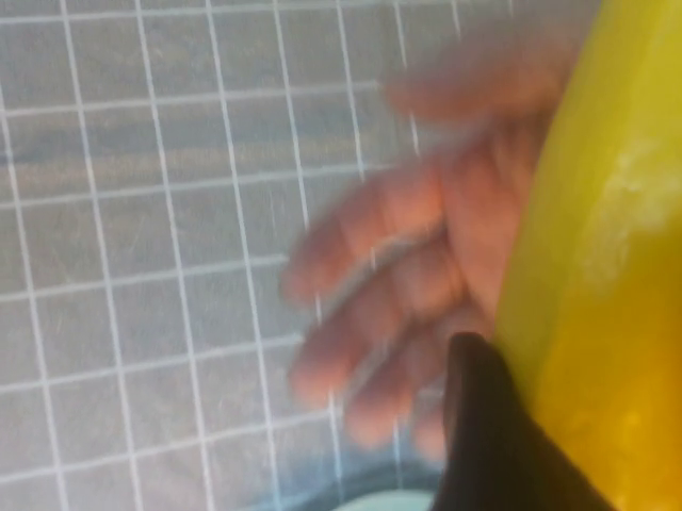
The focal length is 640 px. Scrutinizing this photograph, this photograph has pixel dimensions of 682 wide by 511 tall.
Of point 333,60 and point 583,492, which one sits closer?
point 583,492

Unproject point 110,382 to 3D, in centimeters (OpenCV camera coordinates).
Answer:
(-12.8, 6.3, 36.3)

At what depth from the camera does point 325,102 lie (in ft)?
1.279

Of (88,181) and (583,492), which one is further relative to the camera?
(88,181)

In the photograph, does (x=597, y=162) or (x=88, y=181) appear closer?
(x=597, y=162)

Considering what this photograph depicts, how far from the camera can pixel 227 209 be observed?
1.236ft

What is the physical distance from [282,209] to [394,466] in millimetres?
177

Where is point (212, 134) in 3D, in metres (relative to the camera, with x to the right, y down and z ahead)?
(-0.073, -0.078, 0.373)

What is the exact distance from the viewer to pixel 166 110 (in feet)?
1.201

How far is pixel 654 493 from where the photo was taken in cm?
11.1

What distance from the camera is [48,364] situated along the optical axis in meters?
0.355

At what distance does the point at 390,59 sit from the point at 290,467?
10.14 inches

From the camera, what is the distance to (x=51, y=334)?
35.5cm

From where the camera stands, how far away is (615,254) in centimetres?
9.9

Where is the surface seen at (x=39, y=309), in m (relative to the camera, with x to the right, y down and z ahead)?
(-0.162, 0.022, 0.353)

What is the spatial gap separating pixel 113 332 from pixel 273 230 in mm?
107

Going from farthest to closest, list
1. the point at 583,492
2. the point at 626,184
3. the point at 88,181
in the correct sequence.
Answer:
the point at 88,181, the point at 626,184, the point at 583,492

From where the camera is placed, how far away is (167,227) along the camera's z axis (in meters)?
0.368

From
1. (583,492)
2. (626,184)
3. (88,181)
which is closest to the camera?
(583,492)

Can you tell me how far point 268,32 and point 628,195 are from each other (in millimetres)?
322

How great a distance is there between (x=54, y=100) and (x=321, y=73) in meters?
0.149

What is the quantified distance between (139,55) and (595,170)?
0.320m

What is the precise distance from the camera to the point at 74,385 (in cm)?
35.8
